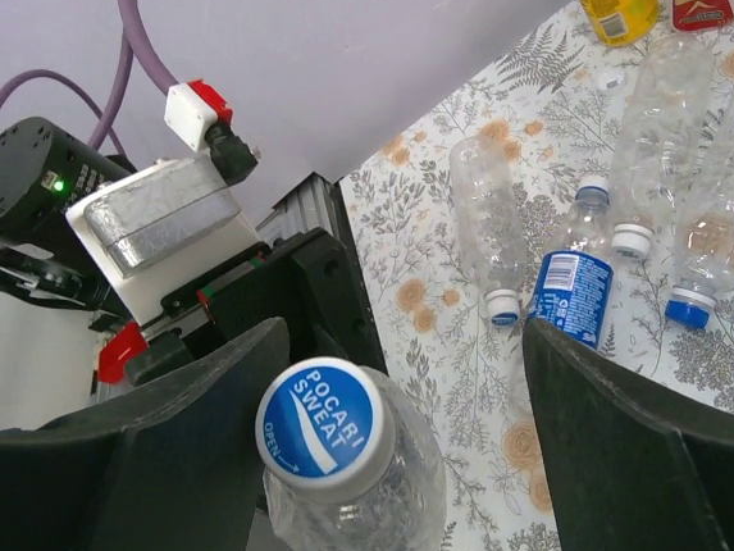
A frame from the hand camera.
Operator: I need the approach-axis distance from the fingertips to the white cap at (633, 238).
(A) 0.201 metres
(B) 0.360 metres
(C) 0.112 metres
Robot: (A) 0.201 metres
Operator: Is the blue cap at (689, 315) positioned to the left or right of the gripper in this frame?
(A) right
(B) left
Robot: (A) right
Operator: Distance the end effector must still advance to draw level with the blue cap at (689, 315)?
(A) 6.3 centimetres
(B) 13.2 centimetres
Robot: (B) 13.2 centimetres
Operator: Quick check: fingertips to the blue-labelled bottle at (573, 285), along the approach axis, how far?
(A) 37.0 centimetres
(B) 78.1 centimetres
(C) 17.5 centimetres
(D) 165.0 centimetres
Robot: (C) 17.5 centimetres
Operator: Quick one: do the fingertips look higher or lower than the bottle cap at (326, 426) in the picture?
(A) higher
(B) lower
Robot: (A) higher
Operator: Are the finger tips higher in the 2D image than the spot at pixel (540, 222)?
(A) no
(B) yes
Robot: (A) no
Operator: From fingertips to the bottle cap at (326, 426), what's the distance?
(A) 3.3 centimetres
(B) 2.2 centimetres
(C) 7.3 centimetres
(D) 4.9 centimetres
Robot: (D) 4.9 centimetres
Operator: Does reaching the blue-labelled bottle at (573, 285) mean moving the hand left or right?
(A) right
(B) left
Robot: (A) right
